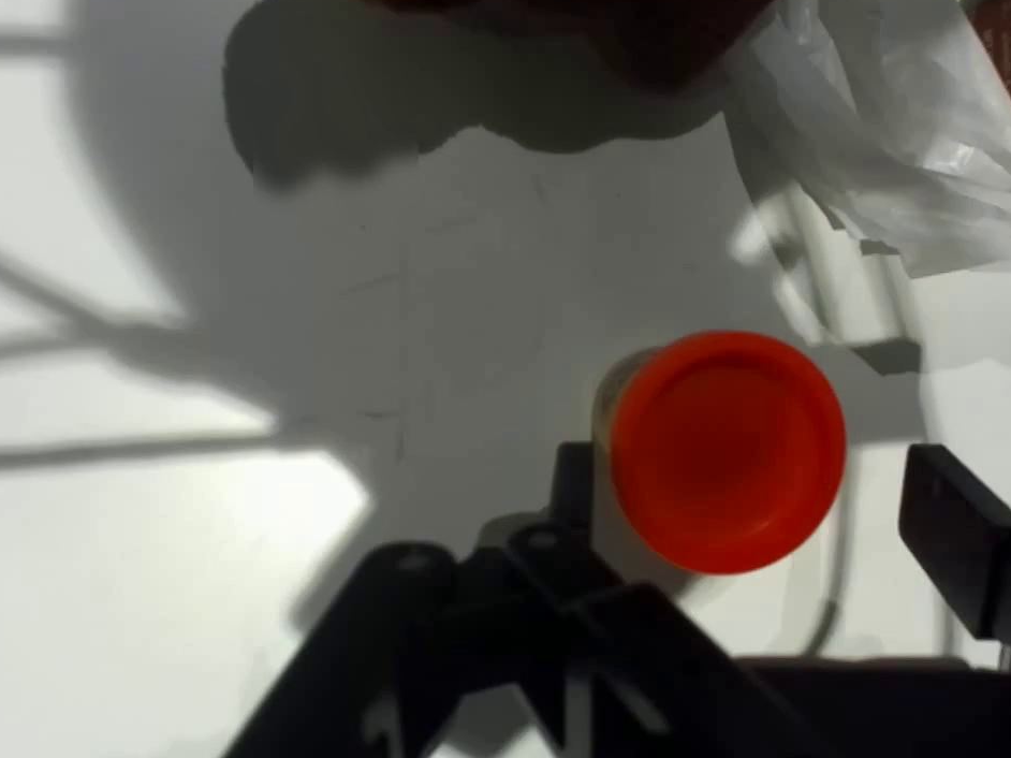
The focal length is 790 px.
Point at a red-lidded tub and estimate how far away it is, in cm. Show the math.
Position in the image: (730, 451)
Opposite edges: (715, 330), (725, 574)
Size in pixels = sqrt((725 - 715)**2 + (574 - 330)**2) = 244 px
Actual size ~ 5.1 cm
Distance = focal length * actual size / size in pixels = 790 * 5.1 / 244 = 16.5 cm
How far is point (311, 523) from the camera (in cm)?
19.8
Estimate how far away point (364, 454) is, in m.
0.199
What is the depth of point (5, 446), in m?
0.181
